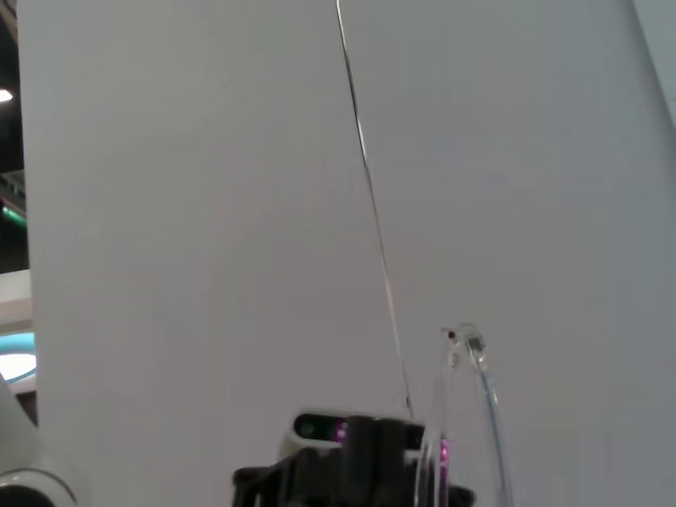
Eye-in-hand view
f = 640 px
What's the camera's distance to the point at (8, 99)? Tell me briefly.
=> Close to 306.5 cm.
Can you tell me whether the point at (552, 86) or the point at (13, 358) is closer to the camera? Tell me briefly.
=> It looks like the point at (552, 86) is nearer.
Figure out whether the point at (10, 303) or the point at (213, 464) is nearer the camera. Tell me briefly.
=> Looks like the point at (213, 464).
Say the depth of the point at (194, 263). Tell me briefly.
=> It's 74.8 cm away.
Distance of the point at (182, 275) from camera < 44 cm?
=> nope
Give an estimate of the distance between the point at (13, 358) and the point at (8, 99). Tell me briefly.
=> About 128.4 cm apart.
What's the distance between the point at (552, 86) and the point at (182, 275)? Tell me briefly.
=> I get 49.8 cm.
Using depth, how far is the point at (194, 263) from the point at (213, 464)? Tell me briefly.
=> Close to 22.5 cm.
